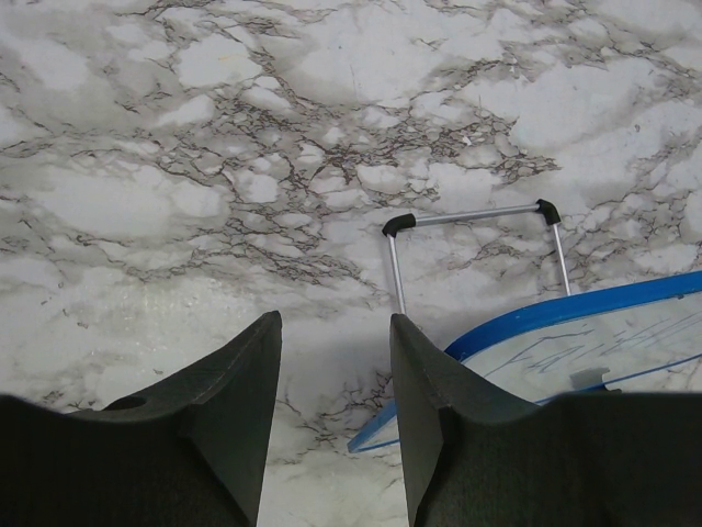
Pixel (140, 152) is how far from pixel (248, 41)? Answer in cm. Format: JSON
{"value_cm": 11.5}

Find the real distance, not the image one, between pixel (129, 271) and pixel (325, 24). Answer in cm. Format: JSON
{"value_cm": 23.5}

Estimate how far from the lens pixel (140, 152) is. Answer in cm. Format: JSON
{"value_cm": 28.6}

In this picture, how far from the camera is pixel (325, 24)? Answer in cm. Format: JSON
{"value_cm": 33.3}

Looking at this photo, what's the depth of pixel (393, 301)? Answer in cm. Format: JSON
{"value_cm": 31.7}

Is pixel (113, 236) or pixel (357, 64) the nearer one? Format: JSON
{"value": "pixel (113, 236)"}

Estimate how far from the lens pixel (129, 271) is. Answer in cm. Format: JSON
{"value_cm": 27.4}

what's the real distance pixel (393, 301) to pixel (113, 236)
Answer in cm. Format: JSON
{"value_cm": 19.4}

